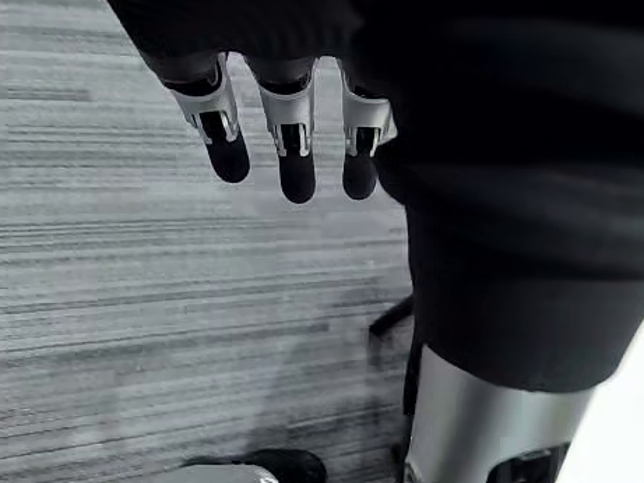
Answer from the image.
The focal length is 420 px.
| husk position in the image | husk not visible |
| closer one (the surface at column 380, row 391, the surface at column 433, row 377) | the surface at column 433, row 377 |
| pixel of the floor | column 59, row 251 |
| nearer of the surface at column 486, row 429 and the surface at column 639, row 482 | the surface at column 486, row 429 |
